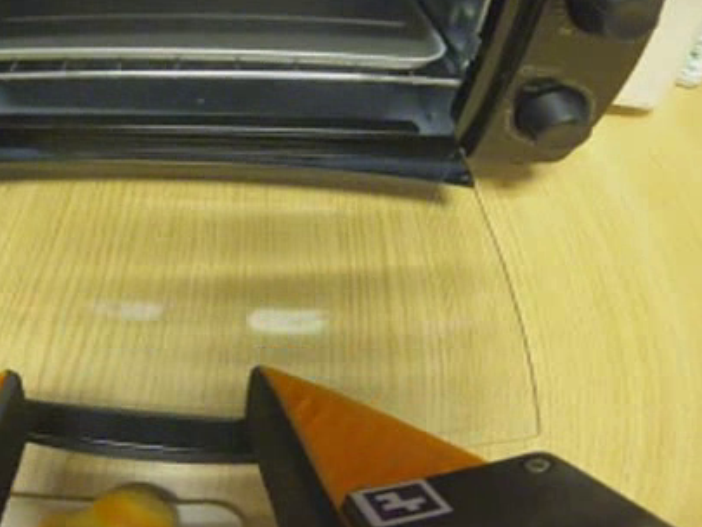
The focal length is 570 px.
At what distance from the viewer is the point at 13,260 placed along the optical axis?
250mm

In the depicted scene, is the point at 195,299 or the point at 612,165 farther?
the point at 612,165

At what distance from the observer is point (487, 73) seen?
0.754ft

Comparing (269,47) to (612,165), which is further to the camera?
(612,165)

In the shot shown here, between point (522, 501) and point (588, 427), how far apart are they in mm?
181

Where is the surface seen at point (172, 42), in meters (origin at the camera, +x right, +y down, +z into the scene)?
(-0.085, -0.128, 0.256)

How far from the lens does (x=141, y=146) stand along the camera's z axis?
26.7cm

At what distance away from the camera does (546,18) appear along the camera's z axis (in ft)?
0.621

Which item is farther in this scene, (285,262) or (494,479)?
(285,262)

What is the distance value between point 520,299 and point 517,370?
0.044 m

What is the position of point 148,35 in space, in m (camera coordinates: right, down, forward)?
(-0.100, -0.137, 0.261)

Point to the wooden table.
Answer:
(676, 307)

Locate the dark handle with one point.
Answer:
[136, 432]

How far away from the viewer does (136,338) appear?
23.8 centimetres

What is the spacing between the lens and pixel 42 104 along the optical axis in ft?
0.852

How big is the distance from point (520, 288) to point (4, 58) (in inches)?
12.02

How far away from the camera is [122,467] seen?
0.655ft

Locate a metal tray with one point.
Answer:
[200, 16]

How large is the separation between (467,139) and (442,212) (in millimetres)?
53

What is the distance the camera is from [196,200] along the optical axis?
292 mm
